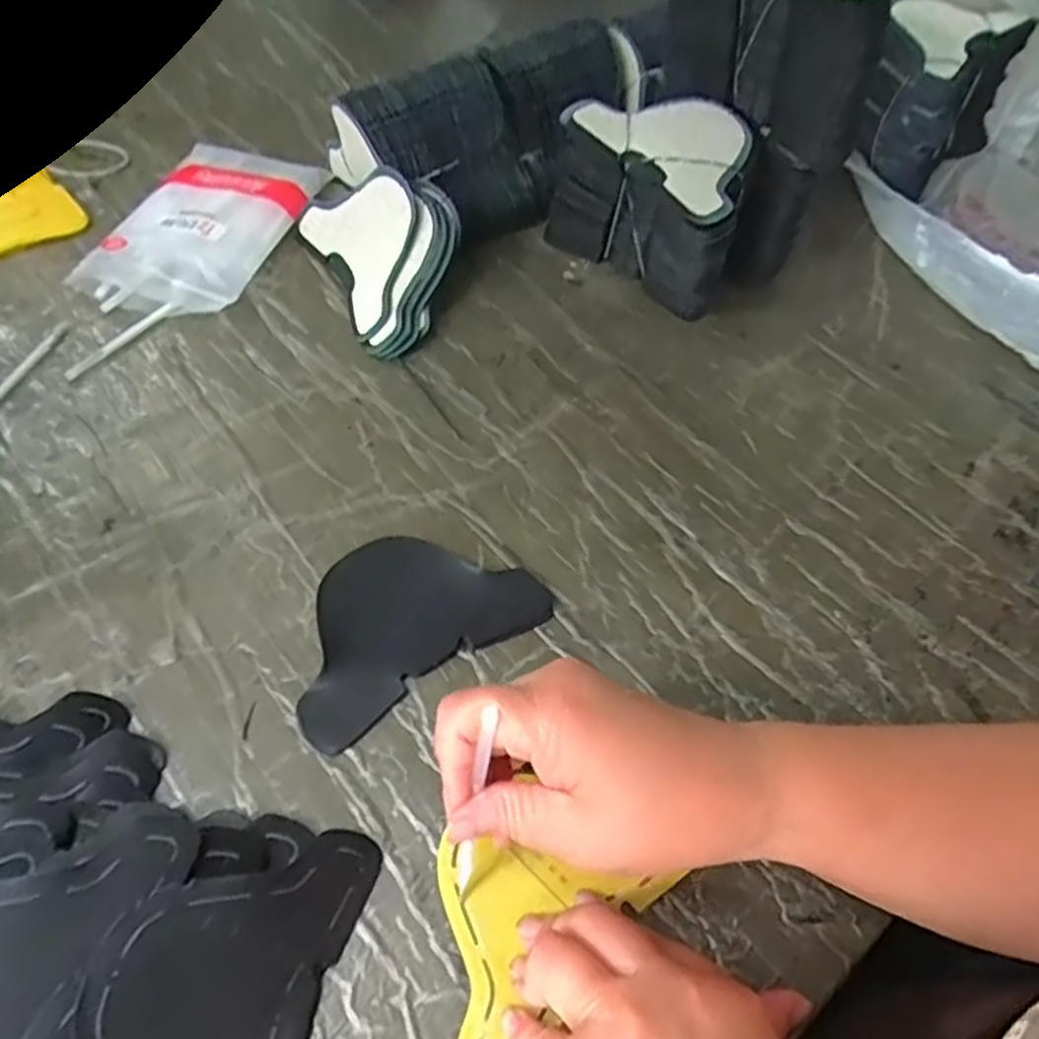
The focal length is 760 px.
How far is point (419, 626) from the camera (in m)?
0.38
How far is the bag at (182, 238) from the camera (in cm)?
54.6
